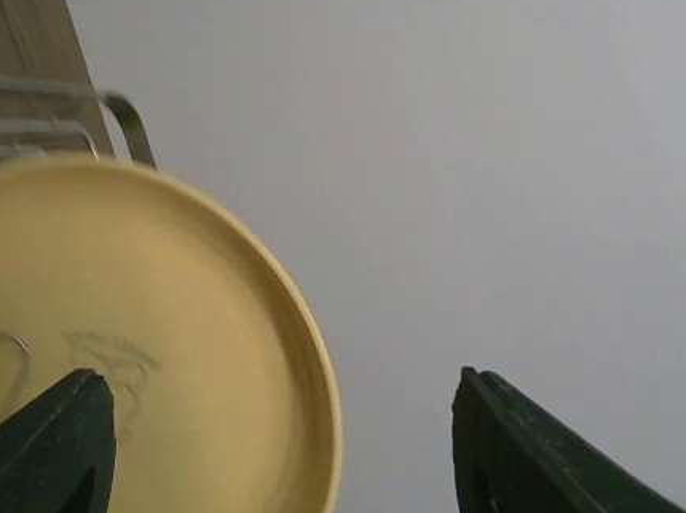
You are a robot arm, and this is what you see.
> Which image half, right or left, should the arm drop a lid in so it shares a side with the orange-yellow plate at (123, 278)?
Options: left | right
left
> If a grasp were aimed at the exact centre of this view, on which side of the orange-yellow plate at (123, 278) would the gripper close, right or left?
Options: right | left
right
